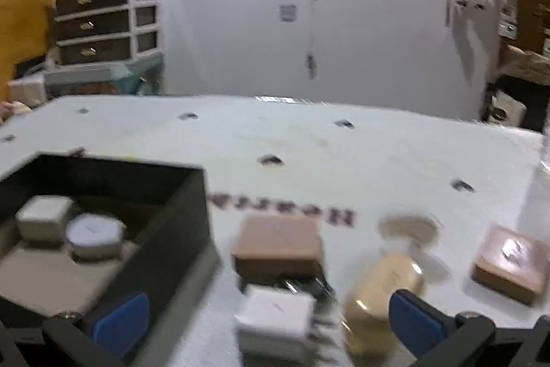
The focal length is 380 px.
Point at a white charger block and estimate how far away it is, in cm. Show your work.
Position in the image: (273, 323)
Edges: (236, 317), (310, 329)
Apparent size = sqrt((310 - 236)^2 + (329 - 317)^2) = 75 px
True size: about 4.4 cm
Distance from the camera = focal length * true size / apparent size = 380 * 4.4 / 75 = 22.3 cm
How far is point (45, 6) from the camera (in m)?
1.24
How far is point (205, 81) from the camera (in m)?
1.30
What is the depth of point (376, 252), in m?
0.31
